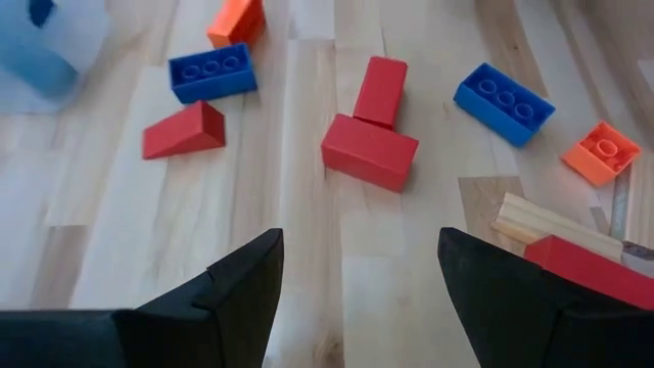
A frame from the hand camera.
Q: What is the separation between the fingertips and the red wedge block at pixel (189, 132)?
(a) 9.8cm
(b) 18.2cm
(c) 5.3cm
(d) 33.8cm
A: b
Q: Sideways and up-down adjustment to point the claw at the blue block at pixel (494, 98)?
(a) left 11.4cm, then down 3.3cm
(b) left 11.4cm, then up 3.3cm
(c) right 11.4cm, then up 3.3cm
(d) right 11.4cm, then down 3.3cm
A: c
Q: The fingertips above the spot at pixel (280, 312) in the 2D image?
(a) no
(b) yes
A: b
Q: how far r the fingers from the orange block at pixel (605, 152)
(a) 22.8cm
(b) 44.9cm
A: a
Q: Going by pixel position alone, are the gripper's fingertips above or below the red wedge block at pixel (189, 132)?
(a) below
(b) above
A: a
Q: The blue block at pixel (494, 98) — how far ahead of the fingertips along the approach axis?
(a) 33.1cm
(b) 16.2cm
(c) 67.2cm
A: b
